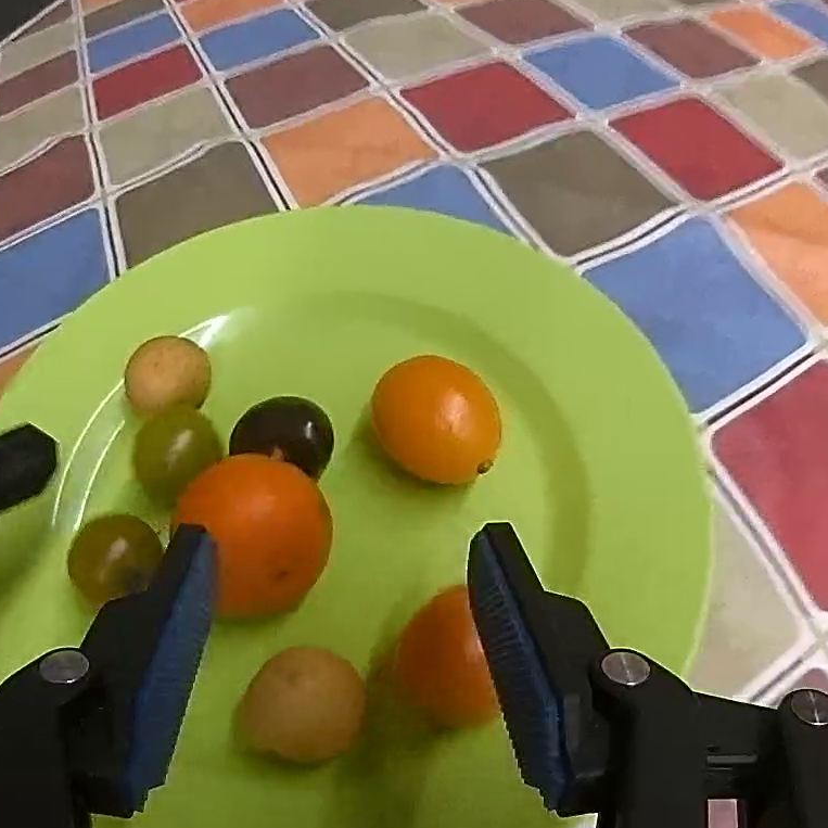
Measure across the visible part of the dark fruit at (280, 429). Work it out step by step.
Actual size ≈ 2.7 cm
Endpoints: (241, 417), (334, 446)
Apparent size = √((334 − 241)² + (446 − 417)²) = 97 px
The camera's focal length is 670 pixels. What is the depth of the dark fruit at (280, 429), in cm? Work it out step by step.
Depth = focal length × actual size / apparent size = 670 × 2.7 / 97 = 18.6 cm
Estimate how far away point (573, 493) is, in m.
0.171
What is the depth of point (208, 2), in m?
0.444
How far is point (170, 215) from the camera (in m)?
0.285
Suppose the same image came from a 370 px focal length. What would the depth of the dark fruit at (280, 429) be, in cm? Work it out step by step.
Depth = focal length × actual size / apparent size = 370 × 2.7 / 97 = 10.3 cm
